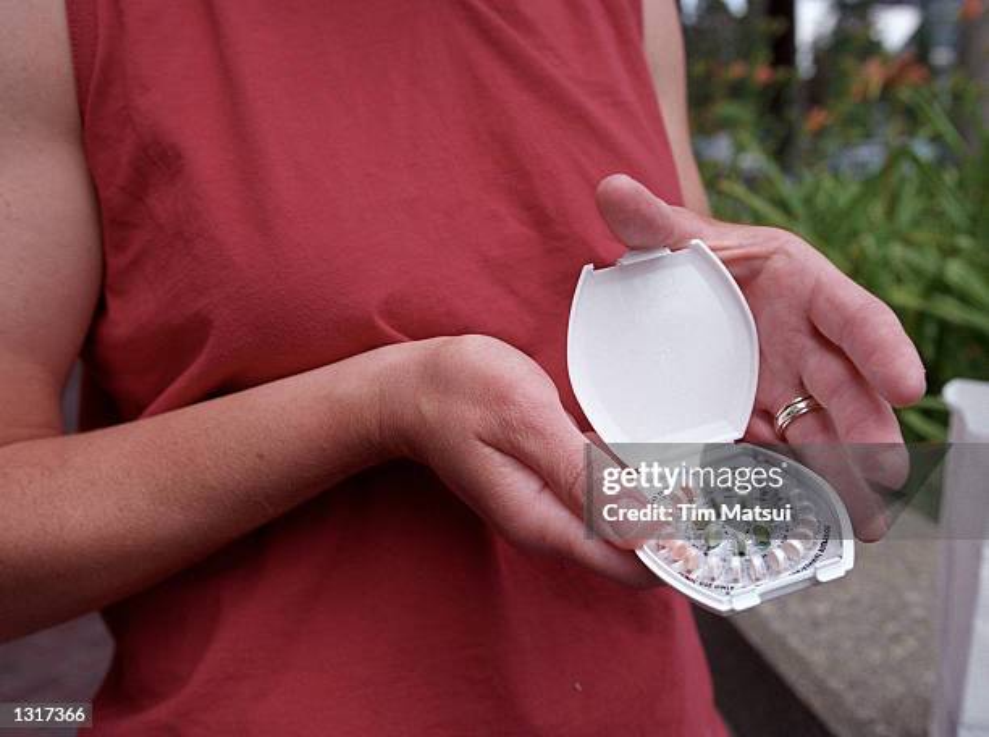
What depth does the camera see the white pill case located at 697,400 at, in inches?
21 inches.

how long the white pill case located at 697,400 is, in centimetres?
14 centimetres.

